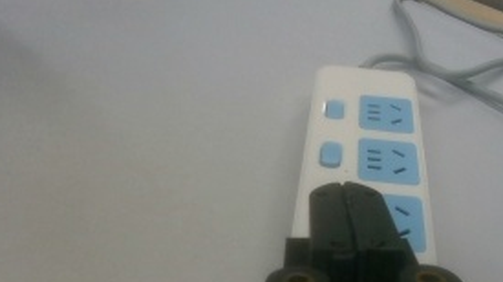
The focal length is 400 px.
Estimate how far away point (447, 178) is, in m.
0.262
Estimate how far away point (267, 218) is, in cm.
23.6
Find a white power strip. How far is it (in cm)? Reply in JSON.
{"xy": [364, 138], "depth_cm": 23.9}
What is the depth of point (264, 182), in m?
0.254
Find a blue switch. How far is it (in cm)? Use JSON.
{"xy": [330, 147], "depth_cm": 23.2}
